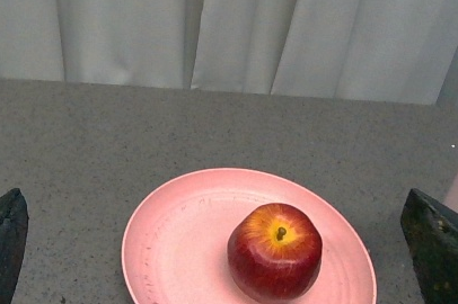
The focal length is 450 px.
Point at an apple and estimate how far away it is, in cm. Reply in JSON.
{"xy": [275, 244], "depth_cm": 36.2}
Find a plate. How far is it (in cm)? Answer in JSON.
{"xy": [181, 284], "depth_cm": 40.4}
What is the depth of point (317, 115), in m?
0.67
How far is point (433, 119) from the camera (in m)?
0.68
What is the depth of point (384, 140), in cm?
62.5
